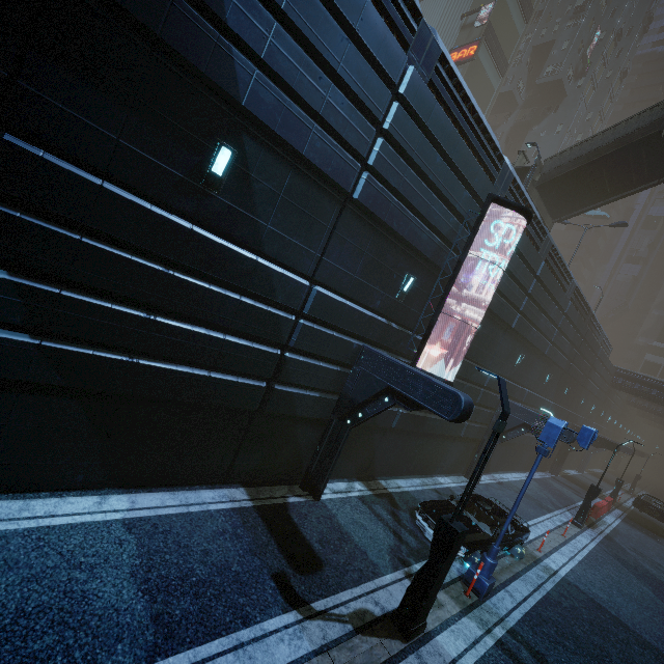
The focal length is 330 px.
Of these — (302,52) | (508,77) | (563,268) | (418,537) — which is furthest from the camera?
(508,77)

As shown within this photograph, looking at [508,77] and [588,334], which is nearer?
[588,334]

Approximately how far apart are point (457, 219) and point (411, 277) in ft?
9.25

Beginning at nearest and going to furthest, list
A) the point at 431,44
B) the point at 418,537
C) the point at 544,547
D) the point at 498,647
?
the point at 498,647 → the point at 431,44 → the point at 418,537 → the point at 544,547

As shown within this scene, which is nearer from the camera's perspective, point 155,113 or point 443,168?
point 155,113

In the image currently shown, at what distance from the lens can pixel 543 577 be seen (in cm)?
1152

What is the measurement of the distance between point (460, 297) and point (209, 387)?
9961 millimetres

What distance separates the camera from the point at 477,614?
8.37 metres

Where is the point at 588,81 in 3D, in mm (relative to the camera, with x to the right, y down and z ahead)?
(31759, -30989, 41062)

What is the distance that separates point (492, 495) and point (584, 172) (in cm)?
1889

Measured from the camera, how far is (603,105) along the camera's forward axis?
44.3 meters

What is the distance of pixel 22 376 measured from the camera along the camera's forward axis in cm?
554

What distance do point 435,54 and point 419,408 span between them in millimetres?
9550

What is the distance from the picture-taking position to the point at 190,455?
812 cm

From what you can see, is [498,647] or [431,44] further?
[431,44]

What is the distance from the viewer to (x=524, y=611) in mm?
9258

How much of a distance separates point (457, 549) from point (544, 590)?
6995 mm

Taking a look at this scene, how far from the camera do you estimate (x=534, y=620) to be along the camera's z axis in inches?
356

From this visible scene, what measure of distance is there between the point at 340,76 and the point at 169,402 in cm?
807

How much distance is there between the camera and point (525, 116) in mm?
45281

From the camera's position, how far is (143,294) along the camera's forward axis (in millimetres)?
6234

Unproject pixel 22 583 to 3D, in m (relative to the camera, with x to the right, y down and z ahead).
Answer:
(-4.55, 3.70, 4.88)

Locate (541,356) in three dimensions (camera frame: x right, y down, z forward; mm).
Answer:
(12997, 1516, 20641)
